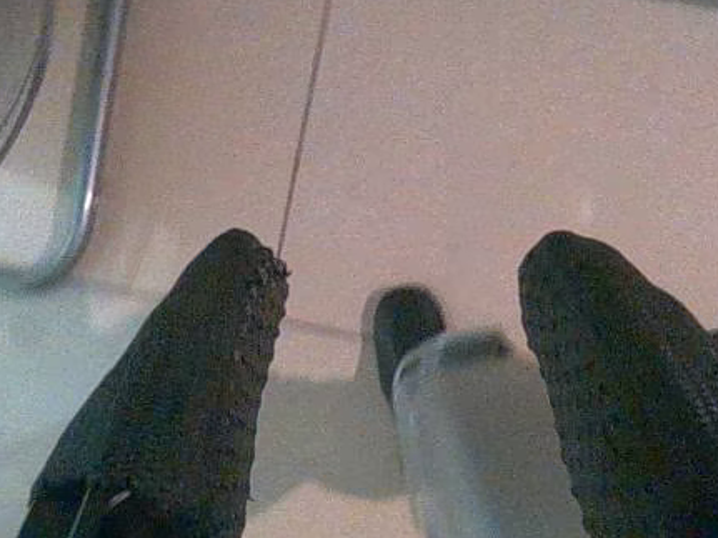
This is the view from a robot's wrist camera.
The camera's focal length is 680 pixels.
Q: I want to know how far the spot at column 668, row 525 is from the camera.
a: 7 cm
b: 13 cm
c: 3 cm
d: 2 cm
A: a
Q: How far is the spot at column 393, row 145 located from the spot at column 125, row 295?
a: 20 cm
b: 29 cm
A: b
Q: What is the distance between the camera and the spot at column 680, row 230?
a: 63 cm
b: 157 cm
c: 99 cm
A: a
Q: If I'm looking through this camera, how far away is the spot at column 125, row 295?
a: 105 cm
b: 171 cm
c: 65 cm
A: c
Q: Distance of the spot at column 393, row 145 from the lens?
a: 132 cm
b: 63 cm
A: b
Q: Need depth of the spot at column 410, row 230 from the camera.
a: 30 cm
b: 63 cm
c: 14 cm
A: b
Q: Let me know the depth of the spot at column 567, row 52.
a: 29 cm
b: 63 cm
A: b
